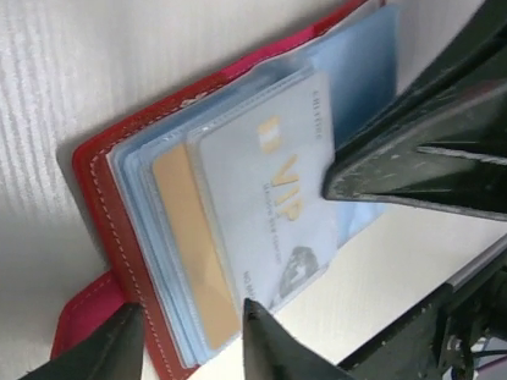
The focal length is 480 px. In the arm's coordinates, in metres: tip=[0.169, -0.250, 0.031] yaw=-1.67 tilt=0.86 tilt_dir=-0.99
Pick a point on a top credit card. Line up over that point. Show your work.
Top credit card: at (262, 203)
Spot straight below the gripper: (161, 298)
Offset right in the image ≈ 0.041 m
Offset up in the image ≈ 0.026 m
Image right, in the arm's axes = (cos(yaw), sin(yaw)) = (cos(-1.67), sin(-1.67)) = (-0.099, -0.995)
Image up, in the arm's axes = (-sin(yaw), cos(yaw)) = (0.995, -0.099)
Move = offset right × image right + offset up × image up = 0.041 × (-0.099, -0.995) + 0.026 × (0.995, -0.099) = (0.022, -0.043) m
New position = tip + move = (0.169, -0.250) + (0.022, -0.043) = (0.191, -0.293) m
Distance to move = √(0.022² + (-0.043)²) = 0.048 m
Lined up before the move (within 0.02 m)? 0.048 ≥ 0.02, so no
